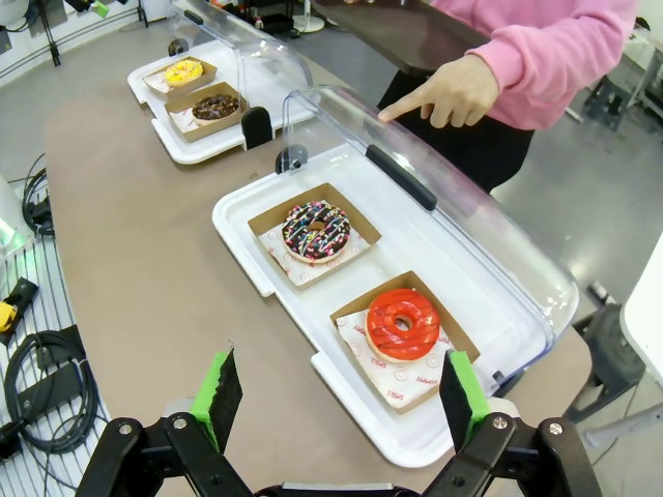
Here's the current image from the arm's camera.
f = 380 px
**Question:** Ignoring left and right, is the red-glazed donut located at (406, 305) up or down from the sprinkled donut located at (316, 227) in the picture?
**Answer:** Down.

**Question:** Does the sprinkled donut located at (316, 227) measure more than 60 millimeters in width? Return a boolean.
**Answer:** True

